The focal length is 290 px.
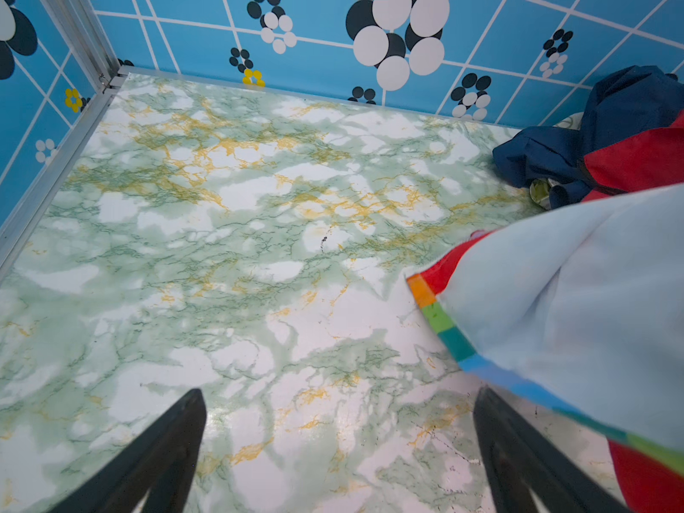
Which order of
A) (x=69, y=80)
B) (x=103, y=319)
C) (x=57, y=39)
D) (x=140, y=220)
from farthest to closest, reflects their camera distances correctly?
(x=69, y=80) > (x=57, y=39) > (x=140, y=220) > (x=103, y=319)

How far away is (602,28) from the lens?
1.371 ft

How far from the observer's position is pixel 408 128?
472 mm

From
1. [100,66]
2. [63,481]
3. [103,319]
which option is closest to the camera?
[63,481]

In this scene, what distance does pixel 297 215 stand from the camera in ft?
1.21

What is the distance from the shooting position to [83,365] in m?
0.27

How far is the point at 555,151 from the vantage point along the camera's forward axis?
0.44m

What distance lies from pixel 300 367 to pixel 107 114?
1.369ft

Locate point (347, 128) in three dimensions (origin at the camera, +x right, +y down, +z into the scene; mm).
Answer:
(9, -192, 449)

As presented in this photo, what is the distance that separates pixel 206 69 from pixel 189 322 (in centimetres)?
40.1

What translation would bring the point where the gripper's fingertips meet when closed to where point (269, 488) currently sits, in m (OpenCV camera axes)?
(-0.059, 0.137, 0.155)

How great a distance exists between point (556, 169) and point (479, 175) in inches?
3.87

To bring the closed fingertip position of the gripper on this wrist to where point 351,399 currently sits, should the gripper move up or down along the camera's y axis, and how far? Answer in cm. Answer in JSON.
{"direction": "down", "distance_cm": 8.5}

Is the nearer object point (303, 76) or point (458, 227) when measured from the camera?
point (458, 227)

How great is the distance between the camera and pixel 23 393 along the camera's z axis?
25.0 centimetres

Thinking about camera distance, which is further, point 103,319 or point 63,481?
point 103,319

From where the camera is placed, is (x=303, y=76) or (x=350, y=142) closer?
(x=350, y=142)

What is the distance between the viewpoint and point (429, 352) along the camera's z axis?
321mm

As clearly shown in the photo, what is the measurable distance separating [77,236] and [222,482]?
0.925 ft

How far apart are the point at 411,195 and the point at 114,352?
15.10 inches

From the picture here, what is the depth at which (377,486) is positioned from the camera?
26.4 cm

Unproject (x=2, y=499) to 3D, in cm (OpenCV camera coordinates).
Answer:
(-25.6, 17.0, 22.4)

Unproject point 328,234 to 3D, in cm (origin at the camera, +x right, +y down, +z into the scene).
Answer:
(-1.6, -2.8, 36.3)

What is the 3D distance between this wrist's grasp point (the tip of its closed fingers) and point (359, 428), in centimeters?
21.3

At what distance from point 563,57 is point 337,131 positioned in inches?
15.10

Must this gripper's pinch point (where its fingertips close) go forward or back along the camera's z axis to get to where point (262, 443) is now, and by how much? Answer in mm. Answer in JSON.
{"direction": "forward", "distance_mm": 166}

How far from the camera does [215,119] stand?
16.20 inches
